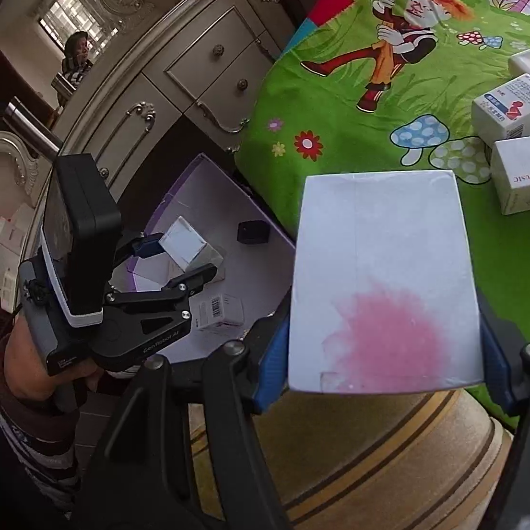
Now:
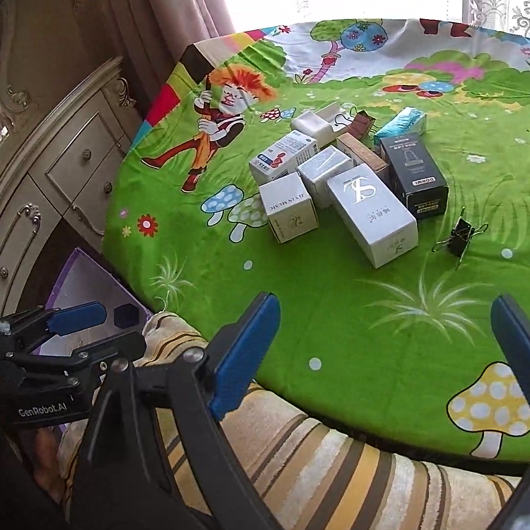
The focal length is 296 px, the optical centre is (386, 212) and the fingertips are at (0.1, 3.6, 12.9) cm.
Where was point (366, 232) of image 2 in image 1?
out of view
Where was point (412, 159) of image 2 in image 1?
out of view
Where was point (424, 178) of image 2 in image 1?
out of view
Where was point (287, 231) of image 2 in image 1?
[519, 206]
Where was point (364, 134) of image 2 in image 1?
out of view
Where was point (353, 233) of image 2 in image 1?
out of view
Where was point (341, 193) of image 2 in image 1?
out of view
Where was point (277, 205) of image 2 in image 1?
[525, 177]
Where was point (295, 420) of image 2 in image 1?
[491, 430]
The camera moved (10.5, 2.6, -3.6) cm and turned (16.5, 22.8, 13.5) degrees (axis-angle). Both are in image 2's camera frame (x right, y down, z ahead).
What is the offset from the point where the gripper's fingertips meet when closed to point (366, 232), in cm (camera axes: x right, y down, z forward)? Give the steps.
In image 1: out of view, so can't triangulate
Depth: about 22.0 cm
Right of the camera = (x - centre x) * depth / focal length = (366 - 386) * 22.0 / 296 = -1.5 cm
Down from the camera = (y - centre y) * depth / focal length = (232 - 212) * 22.0 / 296 = 1.5 cm
From the fingertips = (right, down, depth) - fingertips = (-1.5, 1.5, 22.0) - (0.1, 3.6, 12.9) = (-1.6, -2.1, 9.1) cm
If I closed now, would that point be between the fingertips? no
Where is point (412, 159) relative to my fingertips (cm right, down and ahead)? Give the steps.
In image 1: out of view, so can't triangulate
Depth: about 26.4 cm
Right of the camera = (x - centre x) * depth / focal length = (412 - 386) * 26.4 / 296 = 2.3 cm
Down from the camera = (y - centre y) * depth / focal length = (159 - 212) * 26.4 / 296 = -4.7 cm
From the fingertips = (right, down, depth) - fingertips = (2.3, -4.7, 26.4) - (0.1, 3.6, 12.9) = (2.2, -8.3, 13.5) cm
If I closed now, would that point be between the fingertips? no
